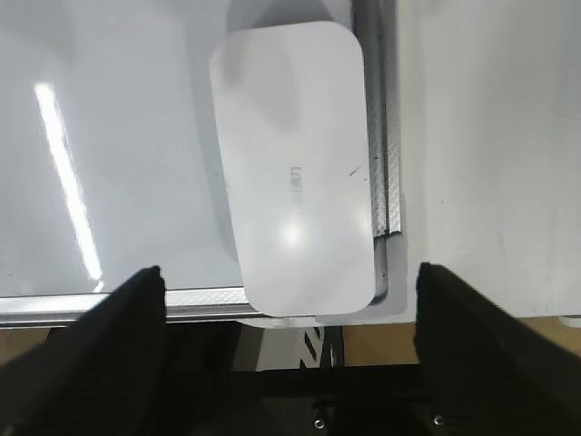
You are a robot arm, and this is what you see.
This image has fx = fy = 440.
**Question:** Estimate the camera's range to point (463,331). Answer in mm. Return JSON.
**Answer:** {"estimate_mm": 89}

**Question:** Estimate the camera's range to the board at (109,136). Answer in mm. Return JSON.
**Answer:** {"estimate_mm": 226}

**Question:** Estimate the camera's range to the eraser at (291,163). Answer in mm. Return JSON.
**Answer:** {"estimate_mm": 190}

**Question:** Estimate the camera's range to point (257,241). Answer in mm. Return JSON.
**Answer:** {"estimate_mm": 203}

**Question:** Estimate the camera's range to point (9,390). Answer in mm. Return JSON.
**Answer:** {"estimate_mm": 66}

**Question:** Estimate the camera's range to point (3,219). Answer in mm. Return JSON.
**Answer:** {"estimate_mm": 248}

